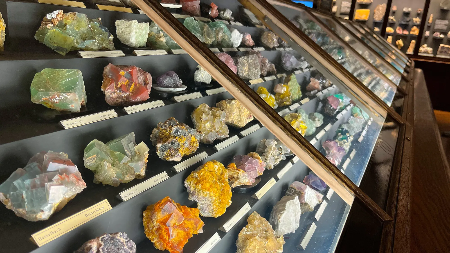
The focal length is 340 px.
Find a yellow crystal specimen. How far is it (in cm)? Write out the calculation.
Position in the image: (209, 188)
Edges: (205, 163), (215, 217)
Size in the image = √((215 - 205)² + (217 - 163)²) = 55 px
Physical size ≈ 8.8 cm
Distance = focal length × physical size / size in the image = 340 × 8.8 / 55 = 54.4 cm
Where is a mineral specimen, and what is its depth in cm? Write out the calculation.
Position in the image: (73, 33)
Edges: (38, 28), (111, 38)
Size in the image = √((111 - 38)² + (38 - 28)²) = 74 px
Physical size ≈ 12.2 cm
Distance = focal length × physical size / size in the image = 340 × 12.2 / 74 = 56.1 cm
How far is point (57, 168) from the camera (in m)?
0.417
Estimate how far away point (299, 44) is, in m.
0.706
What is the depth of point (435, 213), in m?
0.427
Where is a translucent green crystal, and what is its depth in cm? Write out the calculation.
Position in the image: (59, 89)
Edges: (31, 84), (85, 93)
Size in the image = √((85 - 31)² + (93 - 84)²) = 55 px
Physical size ≈ 7.9 cm
Distance = focal length × physical size / size in the image = 340 × 7.9 / 55 = 48.8 cm
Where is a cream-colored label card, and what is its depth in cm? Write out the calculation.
Position in the image: (70, 222)
Edges: (33, 240), (110, 204)
Size in the image = √((110 - 33)² + (240 - 204)²) = 85 px
Physical size ≈ 10.0 cm
Distance = focal length × physical size / size in the image = 340 × 10.0 / 85 = 40.0 cm
